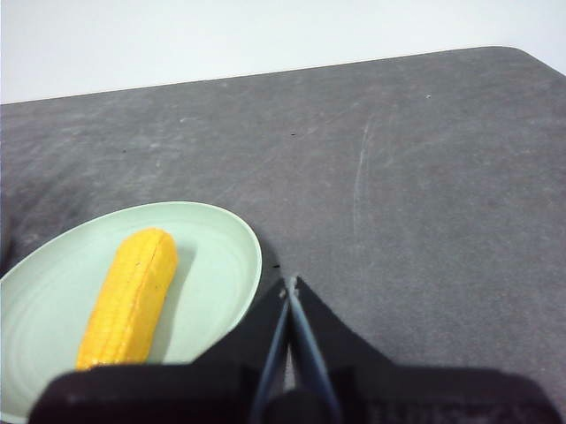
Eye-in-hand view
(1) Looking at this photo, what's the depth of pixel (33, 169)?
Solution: 53.1 cm
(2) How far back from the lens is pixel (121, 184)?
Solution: 46.3 cm
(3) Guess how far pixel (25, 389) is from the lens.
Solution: 24.4 cm
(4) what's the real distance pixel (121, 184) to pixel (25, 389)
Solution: 26.2 cm
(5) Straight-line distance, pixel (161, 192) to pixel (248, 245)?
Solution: 17.4 cm
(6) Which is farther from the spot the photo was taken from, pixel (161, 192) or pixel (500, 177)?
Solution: pixel (161, 192)
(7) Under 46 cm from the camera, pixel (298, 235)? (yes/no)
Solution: yes
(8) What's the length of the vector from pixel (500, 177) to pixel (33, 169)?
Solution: 56.0 cm
